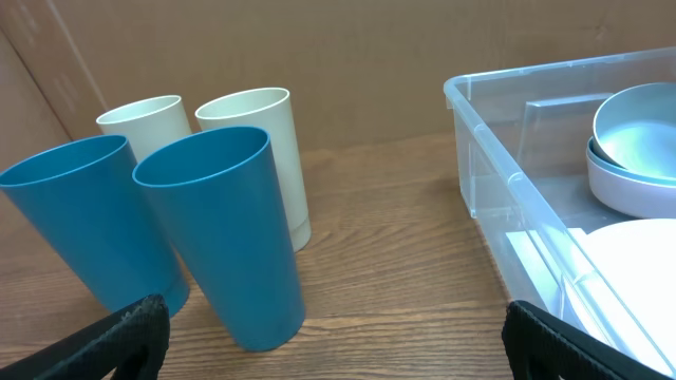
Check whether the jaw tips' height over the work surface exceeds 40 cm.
No
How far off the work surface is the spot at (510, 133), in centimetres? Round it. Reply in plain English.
Measured up from the work surface, the spot at (510, 133) is at 7 cm.
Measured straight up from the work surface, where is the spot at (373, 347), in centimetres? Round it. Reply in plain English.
The spot at (373, 347) is 0 cm above the work surface.
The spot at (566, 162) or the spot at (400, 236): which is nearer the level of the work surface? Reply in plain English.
Of the spot at (566, 162) and the spot at (400, 236), the spot at (400, 236) is lower.
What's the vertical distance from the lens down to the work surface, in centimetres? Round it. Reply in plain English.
The lens's height over the work surface is 24 cm.
